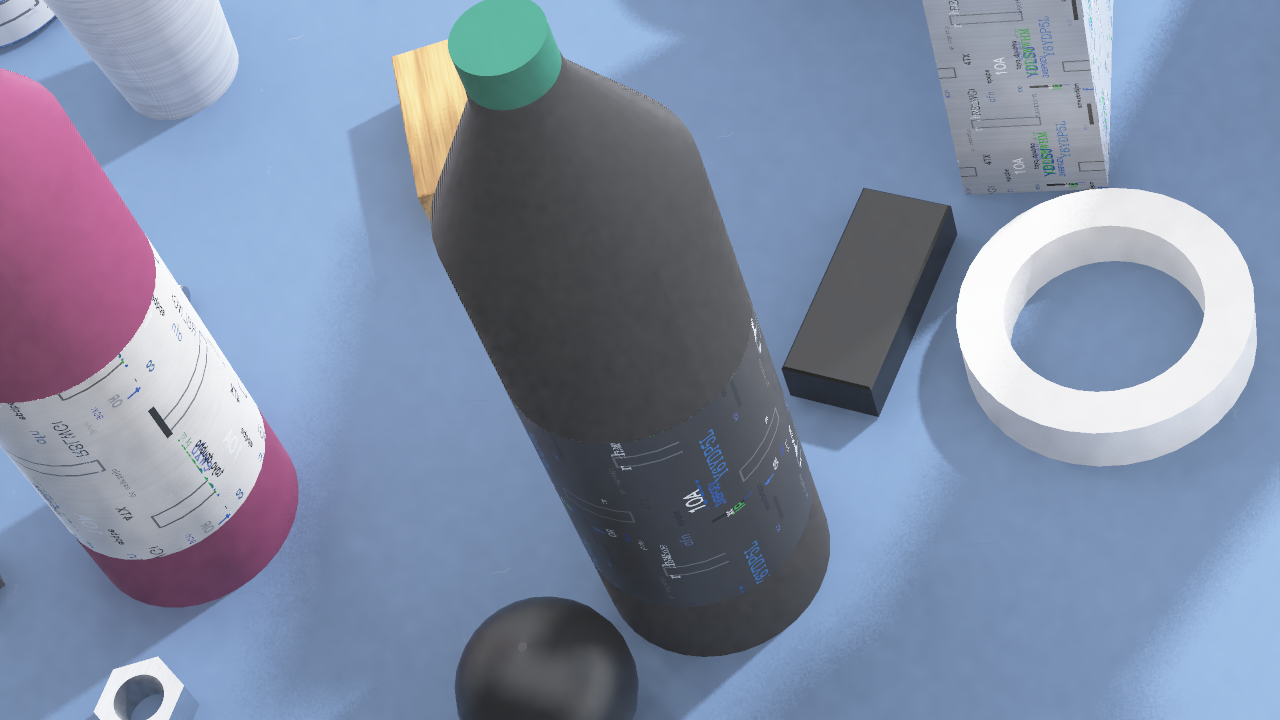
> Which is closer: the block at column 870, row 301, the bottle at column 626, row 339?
bottle
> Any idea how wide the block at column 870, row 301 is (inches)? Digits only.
1.6
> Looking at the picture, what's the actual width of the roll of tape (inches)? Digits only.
4.3
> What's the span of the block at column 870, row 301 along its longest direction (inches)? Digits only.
3.6
